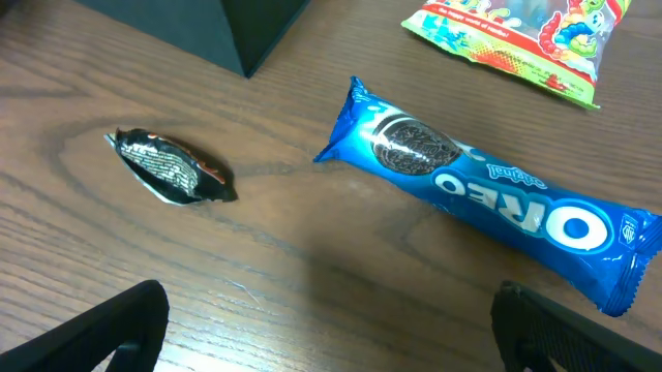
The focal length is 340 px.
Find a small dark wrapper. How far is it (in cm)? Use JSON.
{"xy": [187, 182], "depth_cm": 18.8}
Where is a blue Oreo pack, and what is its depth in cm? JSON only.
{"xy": [592, 237], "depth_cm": 16.2}
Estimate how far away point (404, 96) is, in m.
0.242
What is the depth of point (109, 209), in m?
0.210
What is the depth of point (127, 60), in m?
0.253
